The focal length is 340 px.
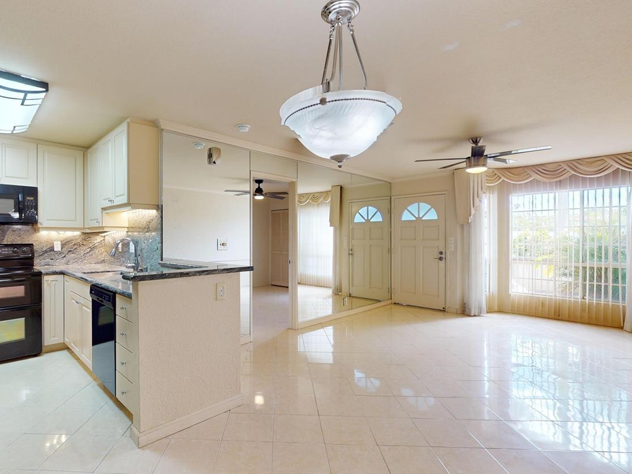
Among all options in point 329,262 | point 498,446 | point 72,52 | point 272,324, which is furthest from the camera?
point 329,262

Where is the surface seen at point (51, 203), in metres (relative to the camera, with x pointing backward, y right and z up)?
(-3.38, -3.01, 0.38)

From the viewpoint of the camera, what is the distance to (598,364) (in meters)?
3.84

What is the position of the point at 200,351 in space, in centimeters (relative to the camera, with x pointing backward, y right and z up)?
(-222, -82, -79)

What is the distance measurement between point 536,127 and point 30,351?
559cm

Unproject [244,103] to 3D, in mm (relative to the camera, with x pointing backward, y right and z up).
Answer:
(-2730, -615, 1109)

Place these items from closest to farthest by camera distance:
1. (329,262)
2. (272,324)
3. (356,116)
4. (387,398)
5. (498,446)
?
(356,116), (498,446), (387,398), (272,324), (329,262)

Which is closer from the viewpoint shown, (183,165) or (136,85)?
(136,85)

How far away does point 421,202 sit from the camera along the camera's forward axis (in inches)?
253

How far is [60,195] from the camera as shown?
136 inches

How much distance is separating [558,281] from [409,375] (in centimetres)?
376

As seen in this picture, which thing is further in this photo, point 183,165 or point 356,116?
point 183,165

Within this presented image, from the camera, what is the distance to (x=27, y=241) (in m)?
3.33

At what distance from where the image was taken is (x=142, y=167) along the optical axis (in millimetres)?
2930

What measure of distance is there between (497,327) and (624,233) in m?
2.11

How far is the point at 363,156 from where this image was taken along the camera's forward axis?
186 inches

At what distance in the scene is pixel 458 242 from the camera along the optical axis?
20.0 ft

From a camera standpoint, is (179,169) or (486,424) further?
(179,169)

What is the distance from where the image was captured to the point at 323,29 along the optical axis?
5.96 feet

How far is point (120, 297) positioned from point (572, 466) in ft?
9.39

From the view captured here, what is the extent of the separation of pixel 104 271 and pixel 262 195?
2.69 meters

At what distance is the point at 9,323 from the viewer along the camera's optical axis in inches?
111

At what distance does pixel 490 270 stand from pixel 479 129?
10.4ft
